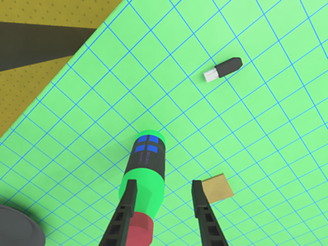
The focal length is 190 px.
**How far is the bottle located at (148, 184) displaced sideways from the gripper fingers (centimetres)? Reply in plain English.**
Measured sideways from the fingers, the position of the bottle located at (148, 184) is 1.5 cm left.

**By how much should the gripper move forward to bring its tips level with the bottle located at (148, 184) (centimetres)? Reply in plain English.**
Along the tool axis, the bottle located at (148, 184) sits beyond the tool tip by 2.3 cm.

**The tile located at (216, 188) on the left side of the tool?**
No.

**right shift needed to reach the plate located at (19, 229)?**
No.

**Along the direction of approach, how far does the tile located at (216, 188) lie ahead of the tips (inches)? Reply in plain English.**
The along-axis distance from the fingertips to the tile located at (216, 188) works out to 4.6 in.

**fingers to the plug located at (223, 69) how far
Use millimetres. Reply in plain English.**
The plug located at (223, 69) sits 149 mm from the gripper's fingertips.

